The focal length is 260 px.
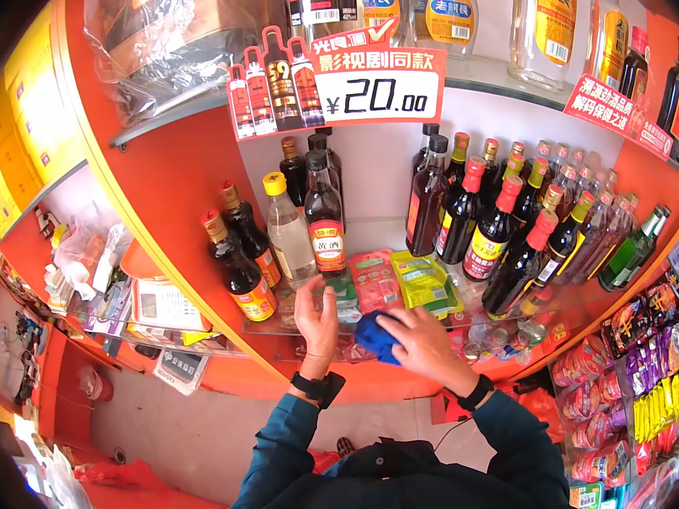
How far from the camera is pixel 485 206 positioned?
0.448 meters

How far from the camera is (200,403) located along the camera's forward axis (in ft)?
3.924

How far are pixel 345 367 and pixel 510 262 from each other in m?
1.286

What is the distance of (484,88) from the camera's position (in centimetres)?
13.6

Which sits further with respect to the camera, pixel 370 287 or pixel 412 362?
pixel 370 287

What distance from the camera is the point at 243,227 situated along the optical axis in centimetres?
40.1

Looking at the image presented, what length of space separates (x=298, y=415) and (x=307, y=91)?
41.6 cm

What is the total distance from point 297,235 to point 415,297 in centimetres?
35.5

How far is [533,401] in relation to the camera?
2.652 feet

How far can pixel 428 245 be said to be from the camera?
0.542 m

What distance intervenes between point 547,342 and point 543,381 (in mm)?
407

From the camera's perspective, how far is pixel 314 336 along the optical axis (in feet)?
1.310

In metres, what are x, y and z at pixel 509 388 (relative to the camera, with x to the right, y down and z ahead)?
(0.804, 0.648, 0.934)

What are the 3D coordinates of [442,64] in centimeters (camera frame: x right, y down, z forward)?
(6.6, -12.7, 12.8)

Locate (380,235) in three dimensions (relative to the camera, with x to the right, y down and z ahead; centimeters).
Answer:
(10.9, -5.2, 69.7)

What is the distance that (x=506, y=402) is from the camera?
0.897ft

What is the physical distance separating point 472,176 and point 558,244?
22.5 centimetres

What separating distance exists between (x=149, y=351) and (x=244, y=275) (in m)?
0.873

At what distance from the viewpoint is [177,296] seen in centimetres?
45.1
